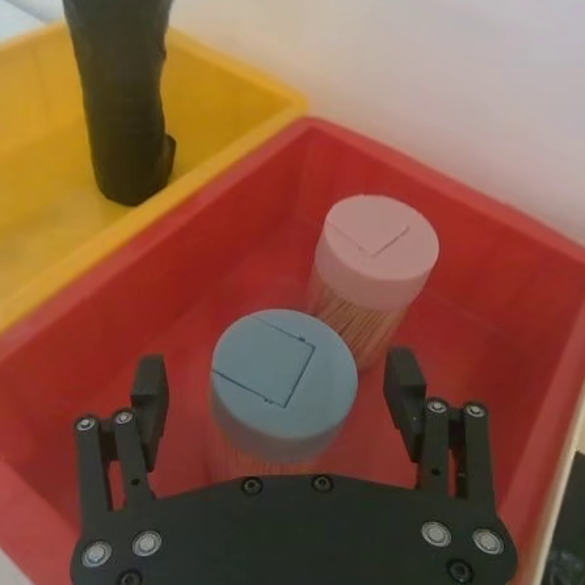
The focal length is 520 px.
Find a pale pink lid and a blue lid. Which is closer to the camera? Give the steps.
Pale pink lid: at (377, 247), depth ≈ 20.9 cm
Blue lid: at (283, 369), depth ≈ 16.6 cm
Depths: 16.6 < 20.9
Closer to the camera: blue lid
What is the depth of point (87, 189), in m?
0.332
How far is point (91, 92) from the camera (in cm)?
26.9
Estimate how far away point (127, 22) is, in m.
0.235
